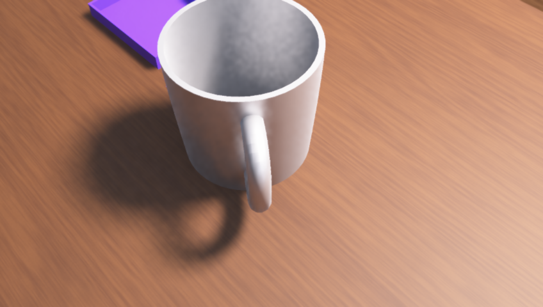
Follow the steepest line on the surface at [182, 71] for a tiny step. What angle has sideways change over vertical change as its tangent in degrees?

3

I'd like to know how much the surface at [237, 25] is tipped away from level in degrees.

88

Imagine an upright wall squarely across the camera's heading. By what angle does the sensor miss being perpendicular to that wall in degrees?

38

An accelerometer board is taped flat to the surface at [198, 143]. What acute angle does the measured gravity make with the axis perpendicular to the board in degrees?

87

